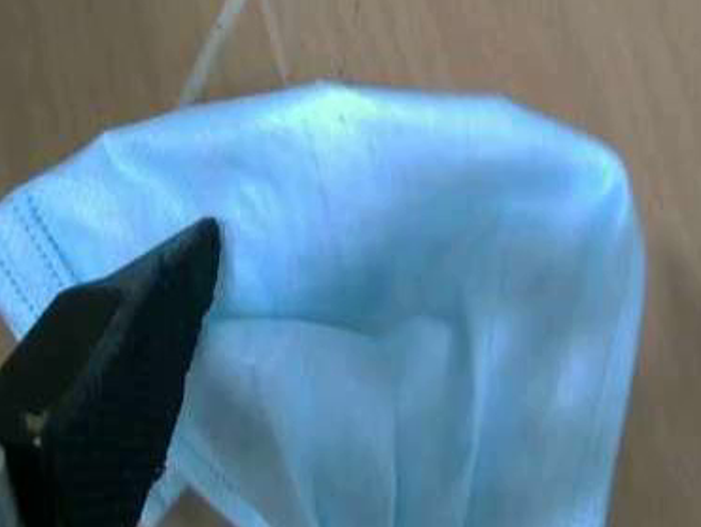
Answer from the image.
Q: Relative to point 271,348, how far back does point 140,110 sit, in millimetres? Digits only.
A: 41
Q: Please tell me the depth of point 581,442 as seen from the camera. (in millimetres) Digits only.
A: 136
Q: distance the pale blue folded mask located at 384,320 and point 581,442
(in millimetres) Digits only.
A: 50
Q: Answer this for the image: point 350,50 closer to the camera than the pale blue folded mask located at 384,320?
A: no
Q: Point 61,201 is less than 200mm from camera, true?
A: yes
